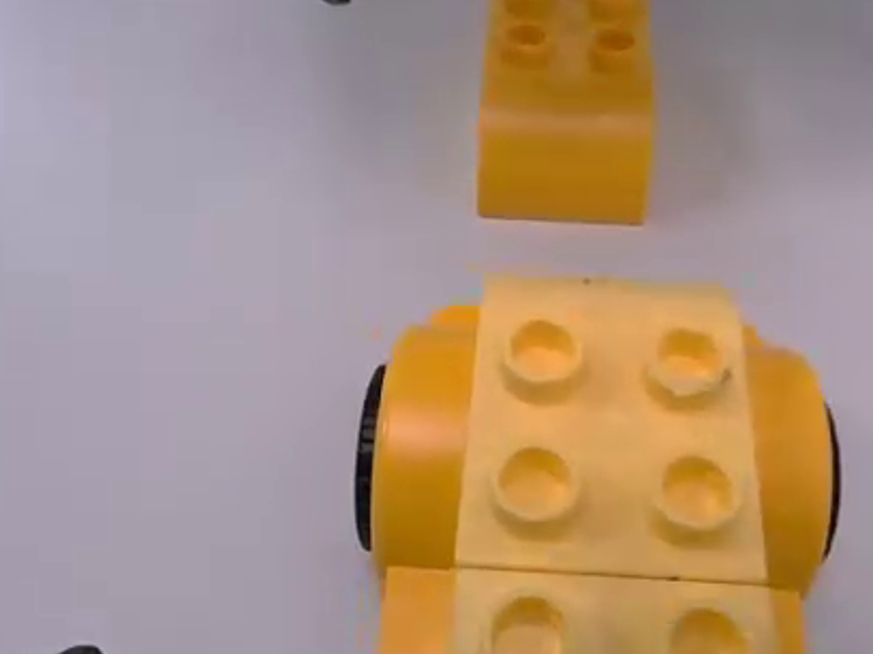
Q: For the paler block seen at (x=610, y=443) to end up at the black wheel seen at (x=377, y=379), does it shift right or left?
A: left
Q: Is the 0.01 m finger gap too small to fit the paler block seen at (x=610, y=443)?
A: yes
